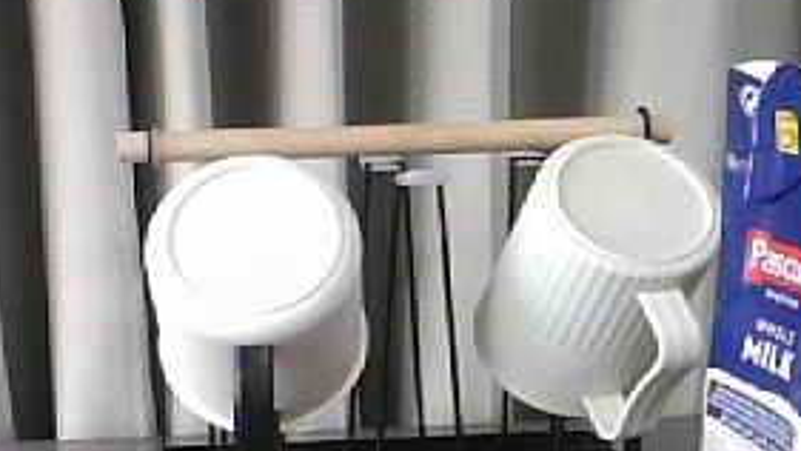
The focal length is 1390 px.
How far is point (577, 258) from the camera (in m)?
0.539
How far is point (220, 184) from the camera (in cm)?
55.9
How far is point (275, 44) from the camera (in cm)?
73.0
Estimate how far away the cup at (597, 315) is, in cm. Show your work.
True size ≈ 11.7 cm
Edge pixels: (553, 412), (672, 152)
Apparent size = √((672 - 553)² + (412 - 152)²) = 286 px
Distance from the camera = focal length · true size / apparent size = 1390 · 11.7 / 286 = 56.9 cm
